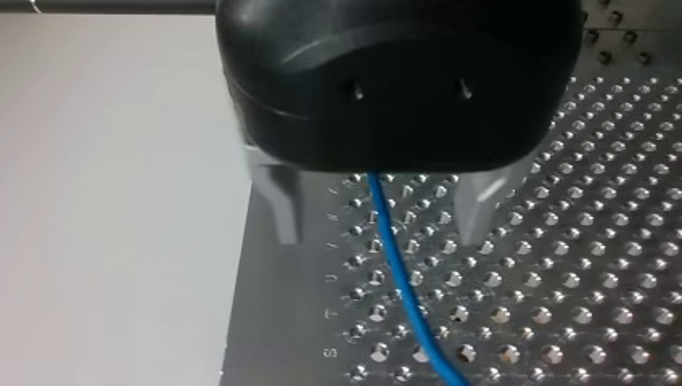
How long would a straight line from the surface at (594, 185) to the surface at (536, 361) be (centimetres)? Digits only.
12.5
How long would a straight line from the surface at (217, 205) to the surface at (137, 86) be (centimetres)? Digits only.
15.7
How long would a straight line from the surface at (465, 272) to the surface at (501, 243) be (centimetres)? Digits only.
2.9
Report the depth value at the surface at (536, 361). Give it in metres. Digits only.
0.226
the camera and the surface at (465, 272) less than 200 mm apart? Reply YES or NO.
NO
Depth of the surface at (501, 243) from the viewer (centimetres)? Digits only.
26.7
